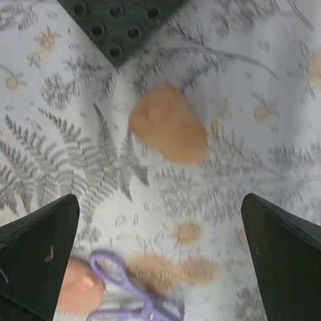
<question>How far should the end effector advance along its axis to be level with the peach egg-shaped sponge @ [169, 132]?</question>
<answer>0.042 m along the approach axis.</answer>
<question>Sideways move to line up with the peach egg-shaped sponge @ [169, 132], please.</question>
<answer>Maybe 0.006 m right.</answer>
